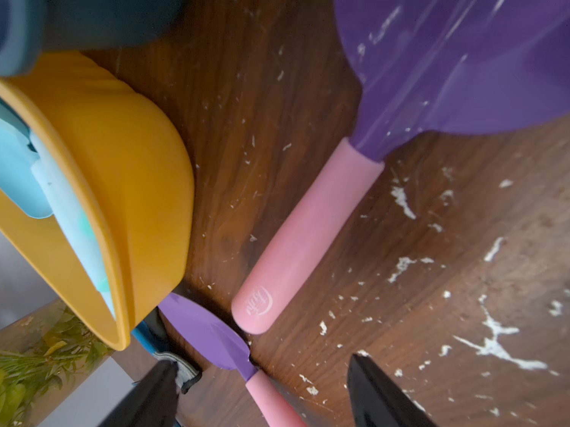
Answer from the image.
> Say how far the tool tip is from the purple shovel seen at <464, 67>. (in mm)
110mm
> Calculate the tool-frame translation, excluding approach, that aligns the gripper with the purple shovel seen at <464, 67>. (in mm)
55mm to the right, 93mm up
